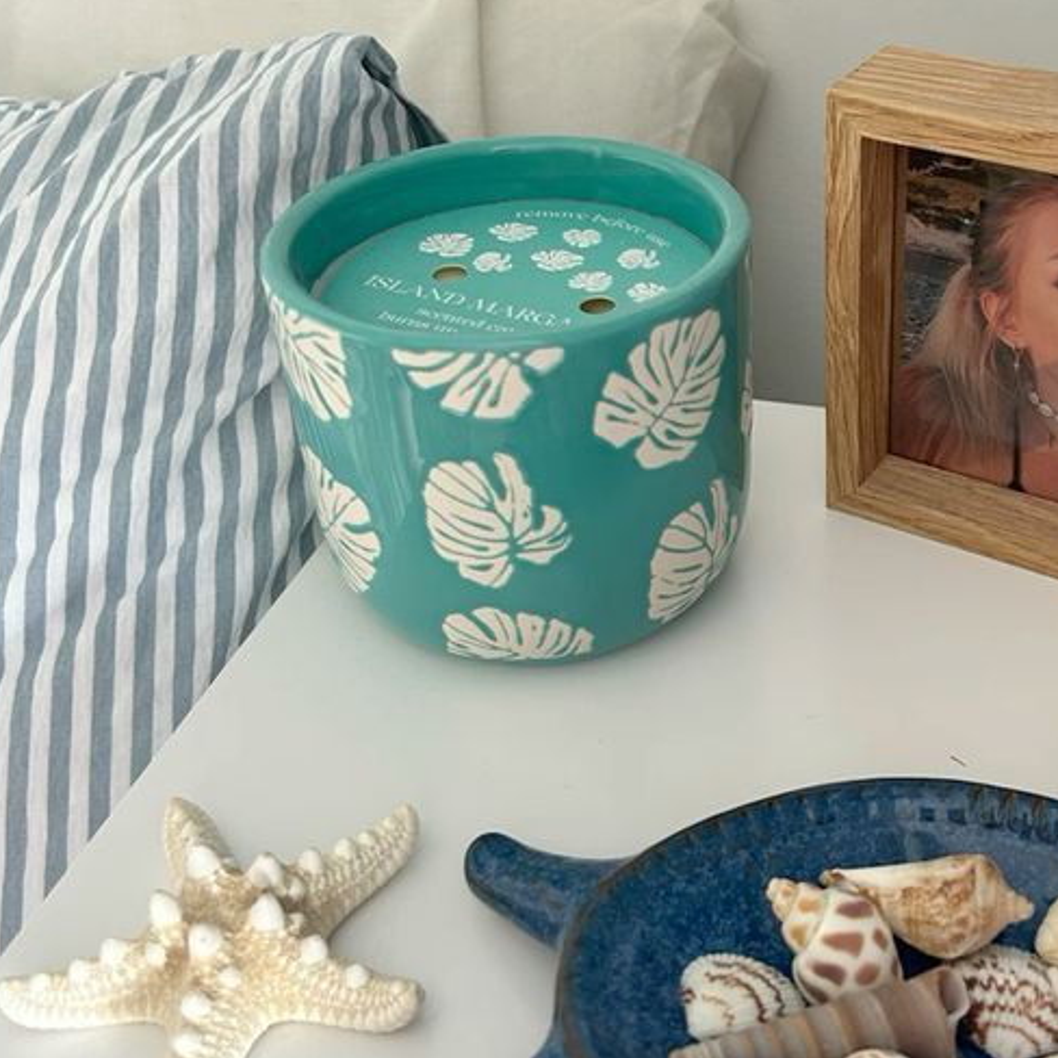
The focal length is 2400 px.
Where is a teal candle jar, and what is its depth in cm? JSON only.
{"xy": [523, 389], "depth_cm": 56.3}
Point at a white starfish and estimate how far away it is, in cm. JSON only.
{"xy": [230, 961], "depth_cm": 52.4}
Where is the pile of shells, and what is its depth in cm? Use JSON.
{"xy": [929, 1004], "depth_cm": 49.5}
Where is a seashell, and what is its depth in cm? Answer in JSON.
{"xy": [844, 1028], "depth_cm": 49.2}
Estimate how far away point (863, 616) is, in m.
0.639
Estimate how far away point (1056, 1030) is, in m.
0.502
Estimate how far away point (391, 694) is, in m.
0.616
